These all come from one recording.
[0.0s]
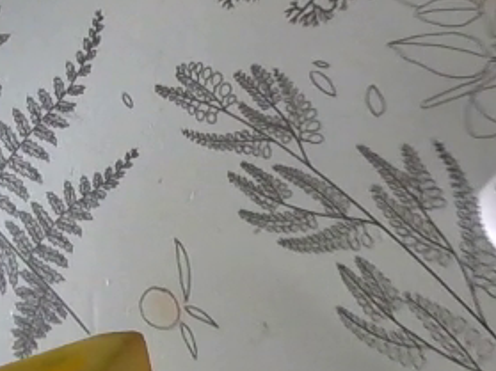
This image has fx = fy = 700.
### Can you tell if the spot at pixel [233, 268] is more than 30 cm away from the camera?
no

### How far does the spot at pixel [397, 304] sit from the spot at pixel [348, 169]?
2.6 cm

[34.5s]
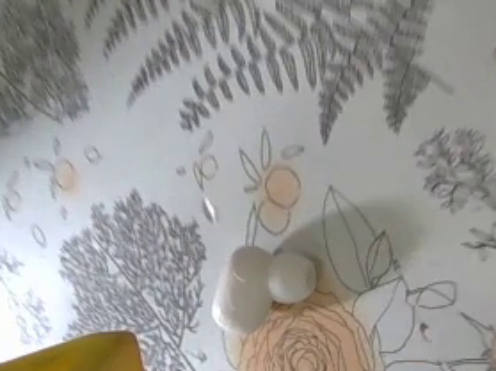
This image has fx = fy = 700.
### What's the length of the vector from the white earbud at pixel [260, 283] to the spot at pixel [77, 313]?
8.0 cm

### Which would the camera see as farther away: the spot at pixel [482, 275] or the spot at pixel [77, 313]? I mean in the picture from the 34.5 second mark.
the spot at pixel [77, 313]

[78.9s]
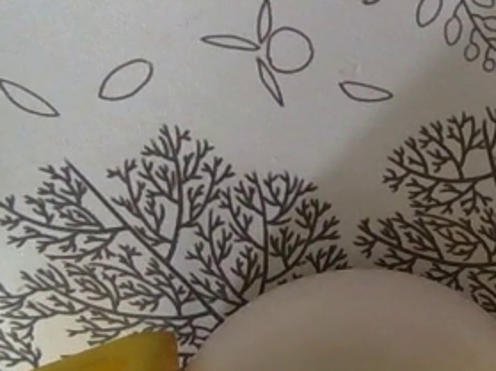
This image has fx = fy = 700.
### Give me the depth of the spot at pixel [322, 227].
9.3 cm

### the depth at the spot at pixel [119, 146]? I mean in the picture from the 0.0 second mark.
14.1 cm

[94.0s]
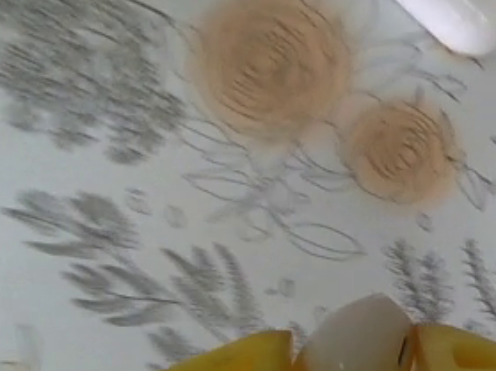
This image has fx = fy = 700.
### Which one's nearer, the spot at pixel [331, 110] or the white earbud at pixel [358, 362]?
the white earbud at pixel [358, 362]

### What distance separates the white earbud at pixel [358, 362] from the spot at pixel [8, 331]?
13.3 cm

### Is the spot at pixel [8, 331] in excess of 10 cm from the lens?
yes

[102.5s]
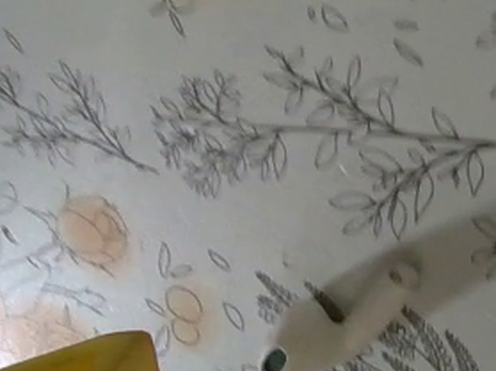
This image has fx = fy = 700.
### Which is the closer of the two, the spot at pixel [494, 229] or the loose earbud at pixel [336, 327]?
the spot at pixel [494, 229]

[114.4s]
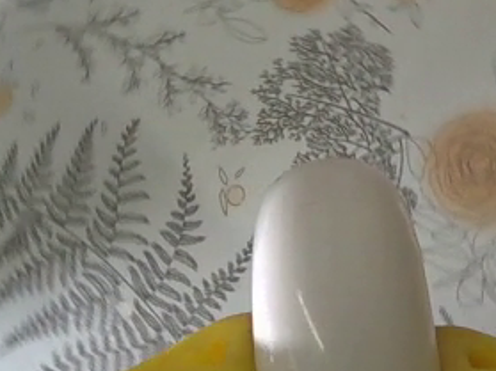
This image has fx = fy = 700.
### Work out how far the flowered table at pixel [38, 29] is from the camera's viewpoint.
32.3 cm

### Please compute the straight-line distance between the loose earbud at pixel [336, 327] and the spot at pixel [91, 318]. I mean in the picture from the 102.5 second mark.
6.1 cm

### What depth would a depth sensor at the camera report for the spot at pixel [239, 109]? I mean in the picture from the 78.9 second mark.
8.7 cm

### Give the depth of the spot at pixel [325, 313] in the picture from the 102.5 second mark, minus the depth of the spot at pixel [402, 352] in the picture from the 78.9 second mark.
5.6 cm

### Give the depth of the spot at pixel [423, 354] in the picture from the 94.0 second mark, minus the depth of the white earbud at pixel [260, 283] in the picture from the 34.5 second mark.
-8.7 cm

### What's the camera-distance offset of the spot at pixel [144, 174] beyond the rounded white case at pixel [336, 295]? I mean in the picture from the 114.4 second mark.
20.7 cm

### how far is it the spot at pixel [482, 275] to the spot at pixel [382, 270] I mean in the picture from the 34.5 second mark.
2.4 cm

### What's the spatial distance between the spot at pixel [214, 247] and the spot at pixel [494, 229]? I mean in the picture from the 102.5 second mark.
5.6 cm

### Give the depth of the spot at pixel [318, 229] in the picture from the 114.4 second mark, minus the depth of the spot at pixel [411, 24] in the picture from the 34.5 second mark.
-7.6 cm

